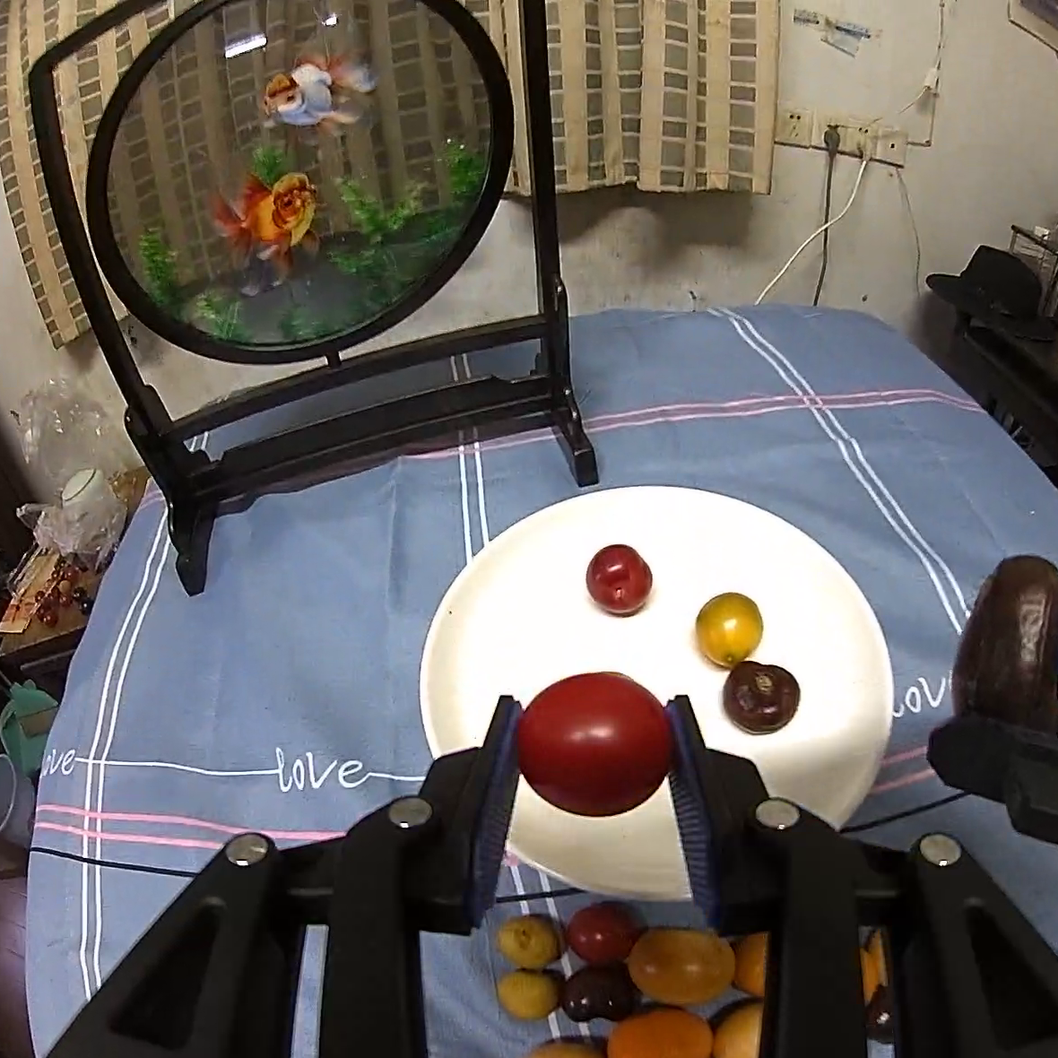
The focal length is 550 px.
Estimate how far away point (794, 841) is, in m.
0.070
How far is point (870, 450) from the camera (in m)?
0.420
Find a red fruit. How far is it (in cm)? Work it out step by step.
Pixel: (593, 742)
Edges: (518, 753), (671, 736)
Apparent span = √((671 − 518)² + (753 − 736)²) = 154 px
Physical span ≈ 3.1 cm
Distance from the camera = focal length × physical span ÷ apparent span = 550 × 3.1 ÷ 154 = 11.1 cm
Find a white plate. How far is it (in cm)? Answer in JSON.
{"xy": [518, 620], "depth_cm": 32.8}
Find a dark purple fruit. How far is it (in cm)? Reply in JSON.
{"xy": [598, 993], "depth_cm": 18.7}
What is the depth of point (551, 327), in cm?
38.8
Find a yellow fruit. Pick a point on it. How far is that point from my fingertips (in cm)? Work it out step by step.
Where the fingertips would meet: at (589, 712), depth ≈ 13.1 cm
Yellow fruit: at (727, 625), depth ≈ 29.1 cm
Forward = object depth − fingertip depth = 29.1 − 13.1 = 16.0 cm
Right of the fingertips ≈ 7.4 cm
Down from the fingertips ≈ -0.4 cm
Straight-line distance = √(forward² + right² + down²) = √(16.0² + 7.4² + (-0.4)²) = 17.6 cm
